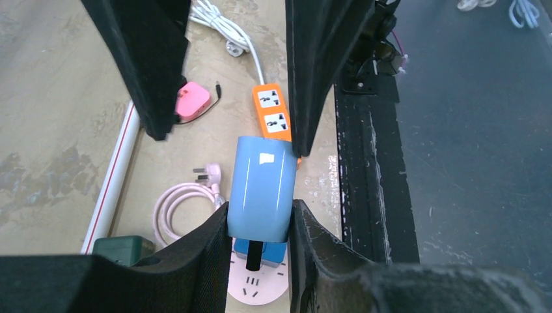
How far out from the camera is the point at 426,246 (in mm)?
416

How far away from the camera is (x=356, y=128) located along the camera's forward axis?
50.1 centimetres

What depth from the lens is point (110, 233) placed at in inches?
15.56

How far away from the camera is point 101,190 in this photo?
39.8 cm

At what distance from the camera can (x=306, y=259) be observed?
0.074 metres

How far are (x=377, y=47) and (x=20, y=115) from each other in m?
0.620

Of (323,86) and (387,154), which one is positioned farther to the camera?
(387,154)

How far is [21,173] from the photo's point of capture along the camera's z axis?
0.422m

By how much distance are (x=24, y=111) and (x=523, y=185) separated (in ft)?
2.809

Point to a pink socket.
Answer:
(258,291)

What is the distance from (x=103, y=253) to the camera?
331mm

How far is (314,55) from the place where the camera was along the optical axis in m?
0.091

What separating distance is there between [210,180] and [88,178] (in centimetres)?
19.3

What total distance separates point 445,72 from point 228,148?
1.543 feet

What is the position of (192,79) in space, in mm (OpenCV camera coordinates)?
(-165, -148, 524)

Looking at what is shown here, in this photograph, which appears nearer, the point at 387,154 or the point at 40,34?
the point at 387,154

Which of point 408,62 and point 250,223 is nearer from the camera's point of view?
point 250,223

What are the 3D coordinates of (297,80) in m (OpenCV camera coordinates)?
(0.006, -0.026, 0.094)

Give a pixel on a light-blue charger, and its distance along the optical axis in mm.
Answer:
[260,186], 110 mm
